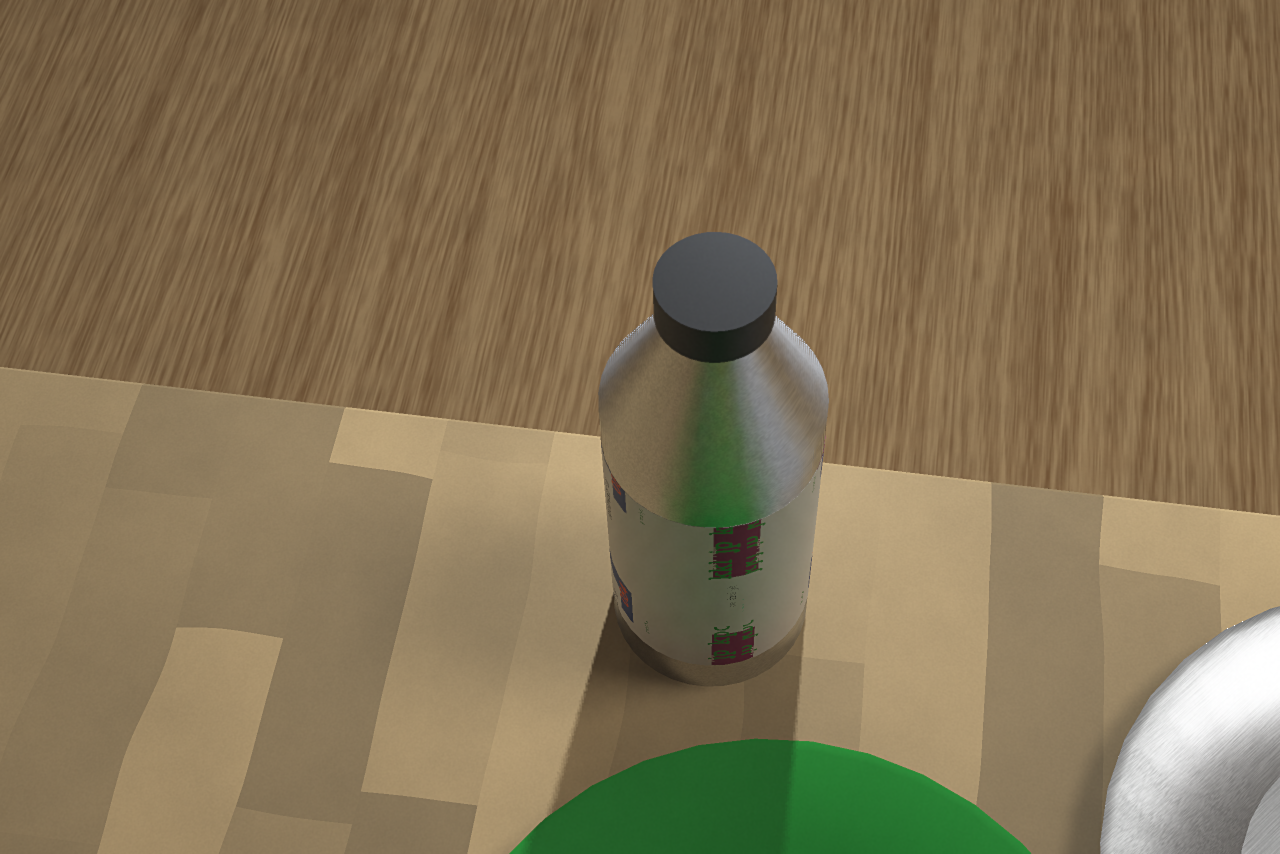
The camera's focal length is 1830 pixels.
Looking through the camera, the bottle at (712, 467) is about 46.0 cm away.
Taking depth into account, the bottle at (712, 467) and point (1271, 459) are 124.9 cm apart.
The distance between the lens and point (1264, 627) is 54.9 cm.
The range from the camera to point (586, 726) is 55.4 cm.
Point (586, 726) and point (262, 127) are 138.4 cm apart.
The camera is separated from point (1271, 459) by 159.1 cm.
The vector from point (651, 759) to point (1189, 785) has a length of 15.5 cm.
